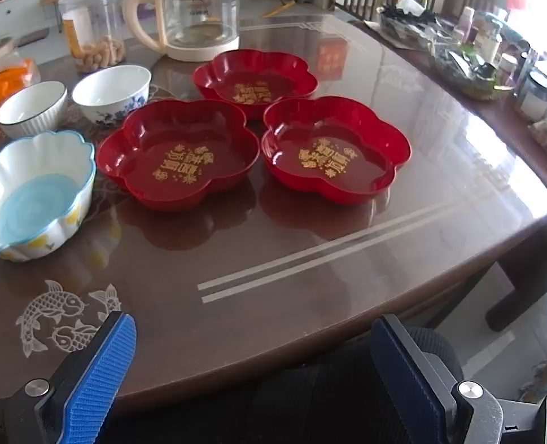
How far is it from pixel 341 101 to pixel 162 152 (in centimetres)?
24.3

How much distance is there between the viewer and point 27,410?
0.057 meters

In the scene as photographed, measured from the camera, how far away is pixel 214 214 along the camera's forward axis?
35.5 centimetres

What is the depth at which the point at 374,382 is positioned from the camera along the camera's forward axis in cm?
23.9

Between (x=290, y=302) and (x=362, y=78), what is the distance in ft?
1.473

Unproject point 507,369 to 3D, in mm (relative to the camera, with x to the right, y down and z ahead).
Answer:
(657, 404, 745)

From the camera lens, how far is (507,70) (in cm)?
76.8

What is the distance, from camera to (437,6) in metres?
2.567

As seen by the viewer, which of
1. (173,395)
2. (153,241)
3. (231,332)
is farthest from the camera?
(153,241)

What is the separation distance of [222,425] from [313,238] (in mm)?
194

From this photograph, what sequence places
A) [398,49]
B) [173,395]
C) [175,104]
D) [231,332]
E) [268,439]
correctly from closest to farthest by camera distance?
[268,439] < [173,395] < [231,332] < [175,104] < [398,49]

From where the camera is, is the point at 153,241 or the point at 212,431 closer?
the point at 212,431

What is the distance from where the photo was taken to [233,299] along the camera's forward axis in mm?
298

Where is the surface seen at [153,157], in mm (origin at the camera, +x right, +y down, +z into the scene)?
(-142, -78, 395)

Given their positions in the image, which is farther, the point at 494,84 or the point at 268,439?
the point at 494,84

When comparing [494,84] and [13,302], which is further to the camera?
[494,84]

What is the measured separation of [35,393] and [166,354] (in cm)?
20.9

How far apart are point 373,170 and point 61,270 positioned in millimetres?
364

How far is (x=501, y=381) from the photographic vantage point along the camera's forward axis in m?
0.727

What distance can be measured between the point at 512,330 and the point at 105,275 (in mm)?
1044

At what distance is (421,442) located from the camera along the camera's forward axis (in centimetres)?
7.0

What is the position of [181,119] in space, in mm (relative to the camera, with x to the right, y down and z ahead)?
(-116, -130, 419)

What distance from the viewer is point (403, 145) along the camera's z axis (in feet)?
1.303
